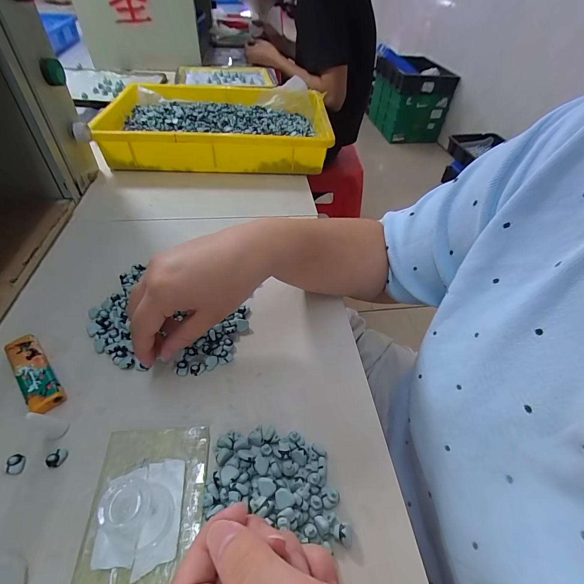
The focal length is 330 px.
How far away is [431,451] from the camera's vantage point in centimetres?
26.2

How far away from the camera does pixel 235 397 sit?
0.874ft

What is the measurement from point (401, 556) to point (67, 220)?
0.481 m

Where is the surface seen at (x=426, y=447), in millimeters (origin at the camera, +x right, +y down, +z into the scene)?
(110, 128, 267)

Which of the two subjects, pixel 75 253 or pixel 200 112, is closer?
pixel 75 253

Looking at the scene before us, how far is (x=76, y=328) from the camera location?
31.0 centimetres

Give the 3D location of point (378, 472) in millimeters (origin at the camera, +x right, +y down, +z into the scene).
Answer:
(62, 130, 235)

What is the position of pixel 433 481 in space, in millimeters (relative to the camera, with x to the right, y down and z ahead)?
(112, 149, 256)

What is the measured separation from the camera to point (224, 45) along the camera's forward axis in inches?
48.72

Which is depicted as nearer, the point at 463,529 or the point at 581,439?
the point at 581,439

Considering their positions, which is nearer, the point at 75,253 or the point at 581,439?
the point at 581,439

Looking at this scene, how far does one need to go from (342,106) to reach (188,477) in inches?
40.47

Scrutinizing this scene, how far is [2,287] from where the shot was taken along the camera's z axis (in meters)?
0.320

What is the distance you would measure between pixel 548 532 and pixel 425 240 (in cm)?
22.5

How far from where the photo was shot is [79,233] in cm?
40.9

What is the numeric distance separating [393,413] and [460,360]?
17.4cm

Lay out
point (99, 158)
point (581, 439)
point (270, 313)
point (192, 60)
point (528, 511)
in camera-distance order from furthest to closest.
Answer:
point (192, 60) → point (99, 158) → point (270, 313) → point (528, 511) → point (581, 439)

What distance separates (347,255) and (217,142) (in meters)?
0.311

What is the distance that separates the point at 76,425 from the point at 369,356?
341mm

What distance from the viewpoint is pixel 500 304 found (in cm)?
23.1

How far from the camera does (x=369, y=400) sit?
273 mm

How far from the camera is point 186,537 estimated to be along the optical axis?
198mm

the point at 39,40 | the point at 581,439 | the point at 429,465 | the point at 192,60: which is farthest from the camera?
the point at 192,60
